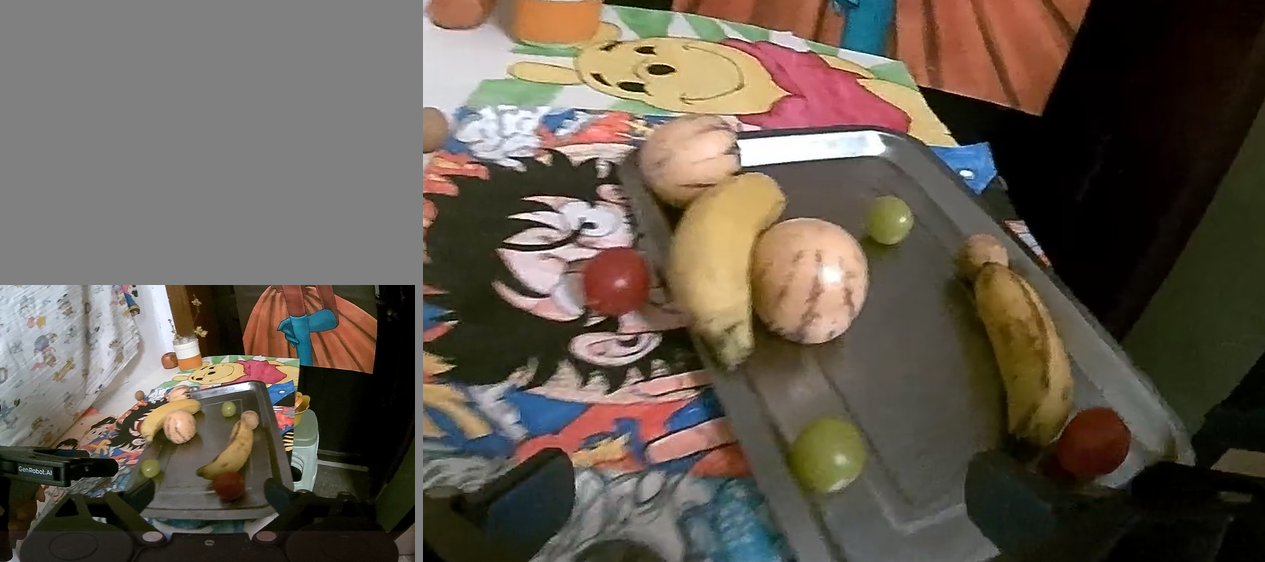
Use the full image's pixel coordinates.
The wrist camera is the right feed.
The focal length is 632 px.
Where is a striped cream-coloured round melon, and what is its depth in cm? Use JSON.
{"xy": [808, 279], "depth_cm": 25.1}
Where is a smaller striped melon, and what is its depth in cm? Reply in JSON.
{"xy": [689, 158], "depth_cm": 30.4}
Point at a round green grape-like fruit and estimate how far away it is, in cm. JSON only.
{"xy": [828, 454], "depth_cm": 21.2}
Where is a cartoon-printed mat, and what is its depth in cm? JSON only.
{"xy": [441, 326], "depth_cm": 23.4}
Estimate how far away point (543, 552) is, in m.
0.176
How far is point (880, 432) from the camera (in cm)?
24.6
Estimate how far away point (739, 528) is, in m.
0.198
